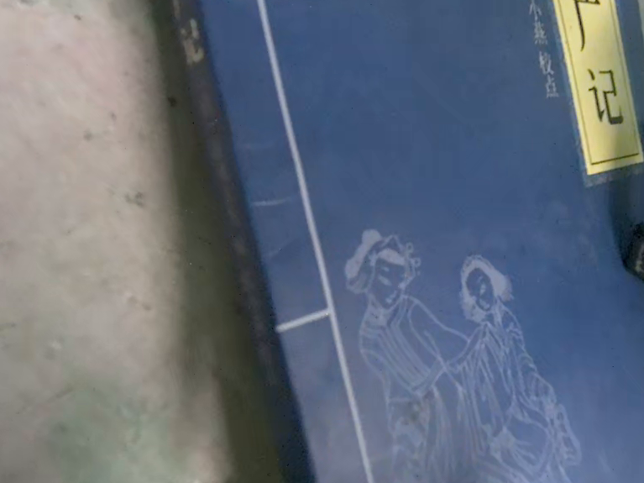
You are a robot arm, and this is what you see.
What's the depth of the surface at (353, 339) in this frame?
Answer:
9.9 centimeters.
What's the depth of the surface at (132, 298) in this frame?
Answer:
9.7 centimeters.
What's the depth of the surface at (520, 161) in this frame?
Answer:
12.4 centimeters.
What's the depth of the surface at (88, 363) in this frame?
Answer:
9.4 centimeters.
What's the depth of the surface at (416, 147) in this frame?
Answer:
10.8 centimeters.
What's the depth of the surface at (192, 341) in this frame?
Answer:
10.1 centimeters.
